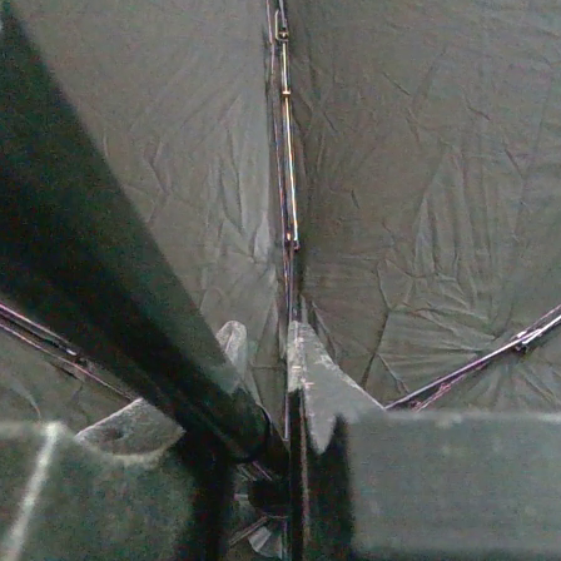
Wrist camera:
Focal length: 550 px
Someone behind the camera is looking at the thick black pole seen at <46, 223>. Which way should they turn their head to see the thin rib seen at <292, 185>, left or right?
right
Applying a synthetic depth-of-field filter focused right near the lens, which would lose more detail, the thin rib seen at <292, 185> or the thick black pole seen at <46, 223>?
the thin rib
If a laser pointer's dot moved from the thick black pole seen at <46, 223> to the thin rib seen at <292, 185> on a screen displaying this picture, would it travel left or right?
right
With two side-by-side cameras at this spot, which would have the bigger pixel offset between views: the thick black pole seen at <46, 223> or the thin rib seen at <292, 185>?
the thick black pole
